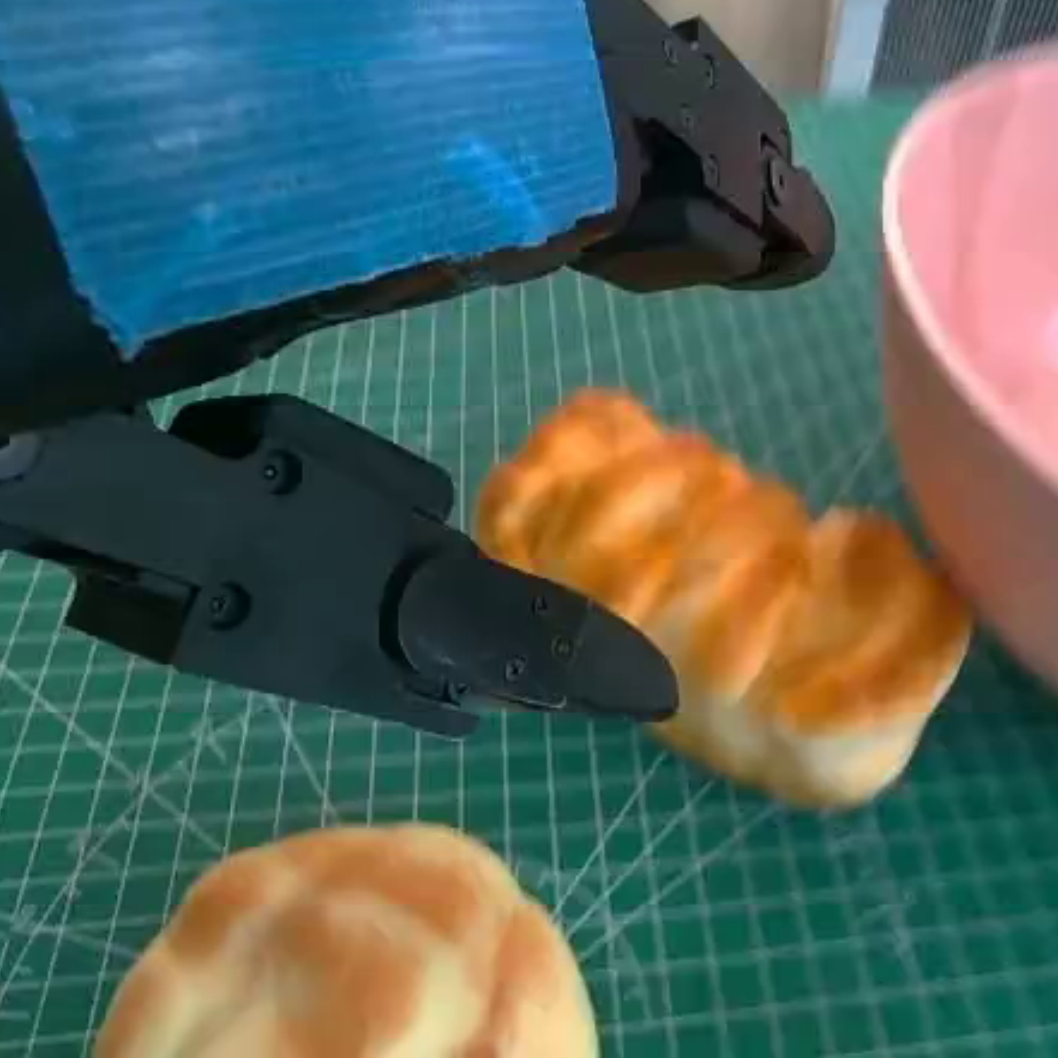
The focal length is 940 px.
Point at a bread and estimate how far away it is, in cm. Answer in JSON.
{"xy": [341, 944], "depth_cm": 13.8}
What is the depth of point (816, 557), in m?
0.201
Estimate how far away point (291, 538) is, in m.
0.086
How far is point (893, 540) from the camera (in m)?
0.207
